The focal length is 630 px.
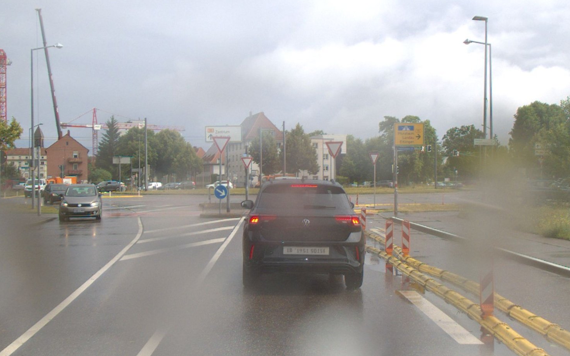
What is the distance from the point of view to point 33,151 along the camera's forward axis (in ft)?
129

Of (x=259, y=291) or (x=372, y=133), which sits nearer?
(x=259, y=291)

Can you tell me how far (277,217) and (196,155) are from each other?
22930 millimetres

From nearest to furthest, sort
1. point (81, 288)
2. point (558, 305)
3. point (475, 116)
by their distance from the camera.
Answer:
point (558, 305) → point (81, 288) → point (475, 116)

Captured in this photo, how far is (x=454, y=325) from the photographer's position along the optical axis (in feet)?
22.7

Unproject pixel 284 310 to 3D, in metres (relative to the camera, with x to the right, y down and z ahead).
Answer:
(0.00, 1.69, 8.42)

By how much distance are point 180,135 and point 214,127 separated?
4698 millimetres

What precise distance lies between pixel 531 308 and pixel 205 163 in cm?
2489

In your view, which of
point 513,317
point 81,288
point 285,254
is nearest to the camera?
point 513,317

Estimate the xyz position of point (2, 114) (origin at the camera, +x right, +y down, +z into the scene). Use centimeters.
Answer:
(-1926, -414, 4285)

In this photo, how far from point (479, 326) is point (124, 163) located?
6995cm

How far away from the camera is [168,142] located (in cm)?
3085

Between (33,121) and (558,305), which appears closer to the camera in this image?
(558,305)

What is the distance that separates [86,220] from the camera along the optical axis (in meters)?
27.8

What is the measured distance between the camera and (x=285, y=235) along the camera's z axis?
28.0 ft

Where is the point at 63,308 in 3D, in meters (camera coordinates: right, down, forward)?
(-2.77, 1.56, 7.85)

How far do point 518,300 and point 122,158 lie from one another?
229 ft

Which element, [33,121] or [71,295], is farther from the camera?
[33,121]

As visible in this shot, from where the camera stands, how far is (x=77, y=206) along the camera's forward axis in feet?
90.9

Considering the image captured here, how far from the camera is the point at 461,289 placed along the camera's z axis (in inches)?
331

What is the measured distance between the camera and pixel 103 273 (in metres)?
10.7

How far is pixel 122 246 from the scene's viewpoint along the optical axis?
51.5 ft

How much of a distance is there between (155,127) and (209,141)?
8.86ft
